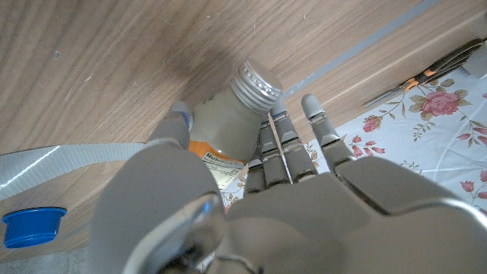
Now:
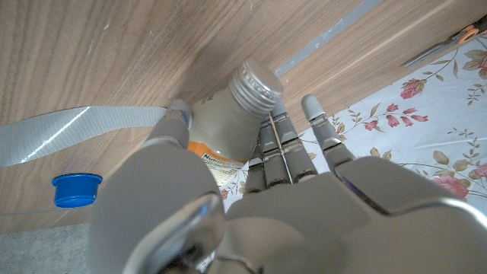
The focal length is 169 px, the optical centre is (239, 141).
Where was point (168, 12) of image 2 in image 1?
[154, 67]
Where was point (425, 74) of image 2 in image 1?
[381, 112]
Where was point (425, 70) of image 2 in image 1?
[381, 108]
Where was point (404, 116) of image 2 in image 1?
[366, 148]
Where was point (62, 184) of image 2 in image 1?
[16, 221]
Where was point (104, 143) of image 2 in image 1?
[73, 177]
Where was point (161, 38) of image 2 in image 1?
[145, 87]
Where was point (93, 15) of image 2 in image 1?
[75, 70]
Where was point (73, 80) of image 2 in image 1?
[44, 123]
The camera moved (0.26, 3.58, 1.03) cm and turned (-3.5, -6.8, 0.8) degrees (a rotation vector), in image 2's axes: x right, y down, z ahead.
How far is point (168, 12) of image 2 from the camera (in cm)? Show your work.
Same point in image 1: (154, 67)
Lens distortion: small, but non-square pixels can throw off triangulation
Estimated depth ≈ 15.6 cm
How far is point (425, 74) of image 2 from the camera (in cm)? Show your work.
Same point in image 1: (381, 112)
Lens distortion: small, but non-square pixels can throw off triangulation
Estimated depth ≈ 36.3 cm
